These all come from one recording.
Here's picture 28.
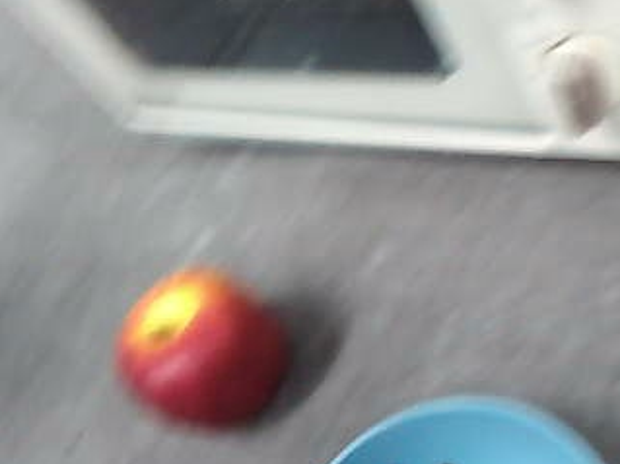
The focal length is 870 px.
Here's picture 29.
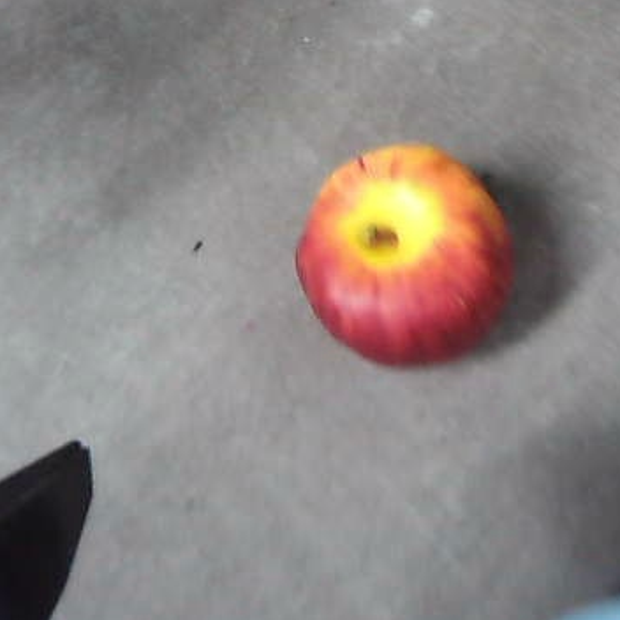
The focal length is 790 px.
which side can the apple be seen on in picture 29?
Right.
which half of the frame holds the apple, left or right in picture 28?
Left.
